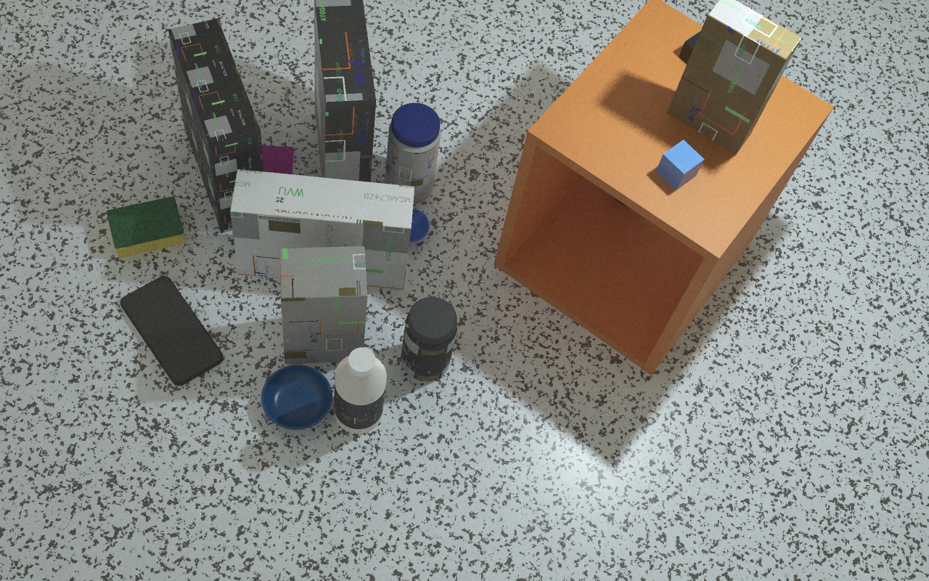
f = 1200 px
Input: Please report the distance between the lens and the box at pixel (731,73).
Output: Approx. 1.2 metres
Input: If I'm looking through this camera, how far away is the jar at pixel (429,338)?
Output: Approx. 1.4 metres
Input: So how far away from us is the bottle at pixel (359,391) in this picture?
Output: Approx. 1.3 metres
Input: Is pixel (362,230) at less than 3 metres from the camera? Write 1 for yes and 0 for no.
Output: 1
